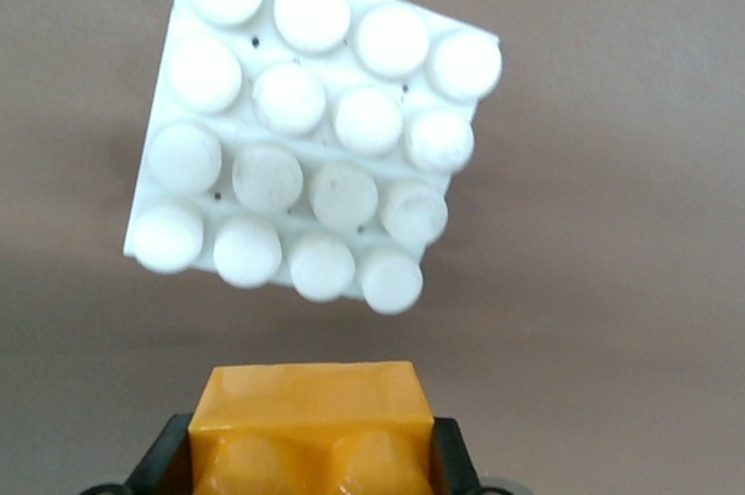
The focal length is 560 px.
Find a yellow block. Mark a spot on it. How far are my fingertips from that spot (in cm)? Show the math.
Where the fingertips would meet: pixel (314, 442), depth ≈ 16.4 cm
Yellow block: pixel (297, 445), depth ≈ 13.8 cm
Forward = object depth − fingertip depth = 13.8 − 16.4 = -2.6 cm
Right of the fingertips ≈ -0.2 cm
Down from the fingertips ≈ -1.0 cm
Straight-line distance = √(forward² + right² + down²) = √((-2.6)² + (-0.2)² + (-1.0)²) = 2.8 cm
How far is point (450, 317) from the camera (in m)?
0.28
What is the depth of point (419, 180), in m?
0.23
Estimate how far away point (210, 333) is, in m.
0.26
